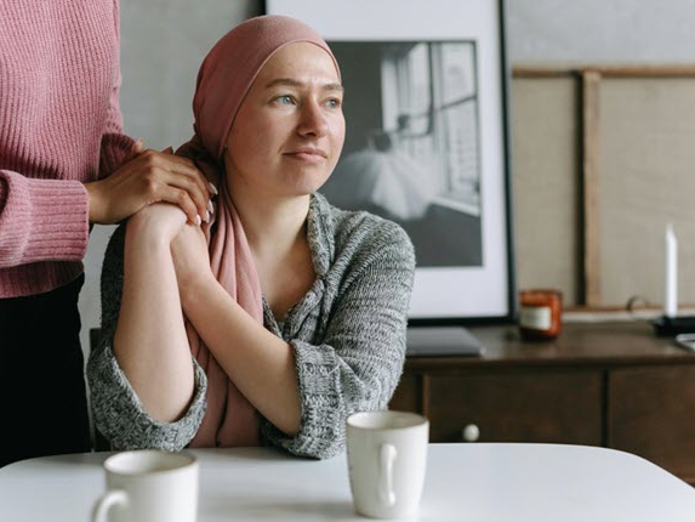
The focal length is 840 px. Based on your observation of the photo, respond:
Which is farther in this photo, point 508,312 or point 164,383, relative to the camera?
point 508,312

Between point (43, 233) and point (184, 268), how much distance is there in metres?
0.18

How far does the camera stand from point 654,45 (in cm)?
217

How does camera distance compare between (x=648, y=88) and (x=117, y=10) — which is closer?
(x=117, y=10)

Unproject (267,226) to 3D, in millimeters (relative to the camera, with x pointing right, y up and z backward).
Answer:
(-113, 49, -1183)

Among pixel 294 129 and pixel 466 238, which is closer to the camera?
pixel 294 129

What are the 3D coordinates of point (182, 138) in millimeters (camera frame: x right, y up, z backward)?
(-407, 300, -2062)

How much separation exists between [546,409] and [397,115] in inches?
31.1

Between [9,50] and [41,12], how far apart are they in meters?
0.08

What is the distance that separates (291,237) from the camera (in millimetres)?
1194

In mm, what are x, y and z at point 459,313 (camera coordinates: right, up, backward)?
(274, -130, -2075)

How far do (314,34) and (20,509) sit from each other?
2.32 feet

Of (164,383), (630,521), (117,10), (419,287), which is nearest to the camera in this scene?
(630,521)

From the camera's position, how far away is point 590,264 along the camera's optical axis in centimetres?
217

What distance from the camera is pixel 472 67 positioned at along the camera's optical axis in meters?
2.08

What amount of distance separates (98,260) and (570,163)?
47.3 inches

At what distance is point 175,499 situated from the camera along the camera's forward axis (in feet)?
2.07

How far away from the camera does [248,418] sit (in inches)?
40.9

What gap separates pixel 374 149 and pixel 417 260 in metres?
0.29

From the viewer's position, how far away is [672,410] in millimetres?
1793

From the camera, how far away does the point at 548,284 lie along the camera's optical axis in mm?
2180

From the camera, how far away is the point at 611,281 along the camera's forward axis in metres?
2.19

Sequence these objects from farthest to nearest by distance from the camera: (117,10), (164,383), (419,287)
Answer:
(419,287)
(117,10)
(164,383)
